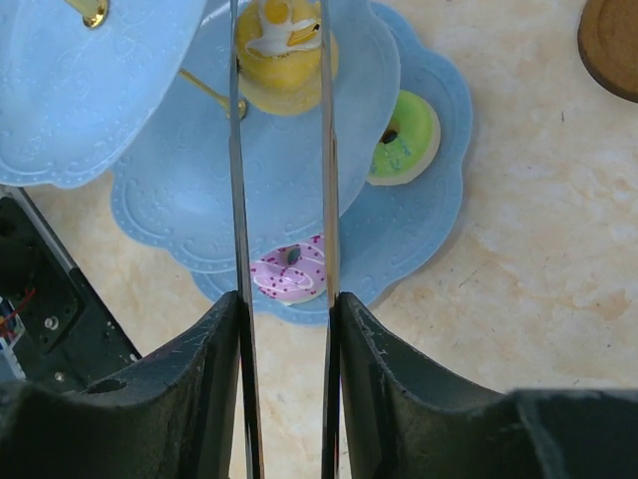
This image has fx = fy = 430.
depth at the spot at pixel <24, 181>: 16.0 centimetres.
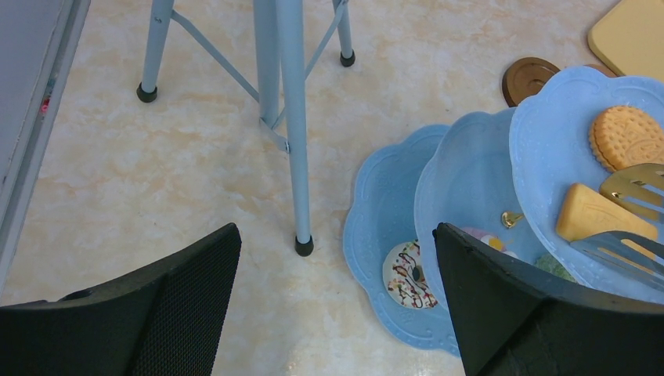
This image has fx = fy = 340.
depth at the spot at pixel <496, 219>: 29.5 centimetres.
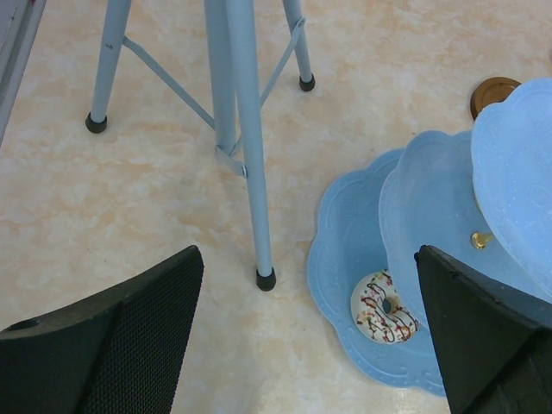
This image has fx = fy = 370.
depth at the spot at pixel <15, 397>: 6.2 centimetres.
